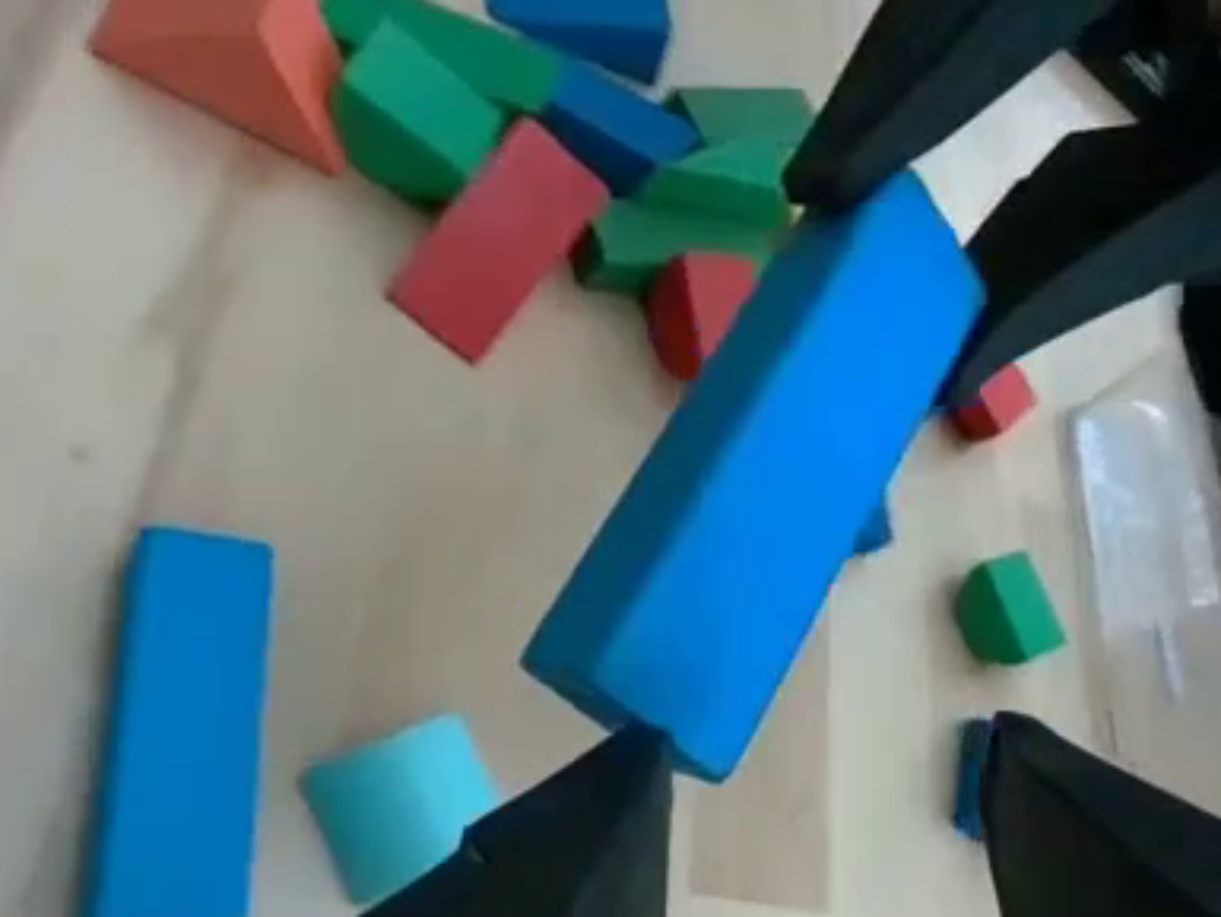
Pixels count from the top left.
Suppose the green cube located at x=1013, y=629 and the blue block located at x=686, y=604 swapped spots. In the image, which side of the green cube located at x=1013, y=629 would the blue block located at x=686, y=604 then be on: left or right? right
To make space for a caption beside the green cube located at x=1013, y=629, away from the blue block located at x=686, y=604, should the image be padded on the left or right edge? right
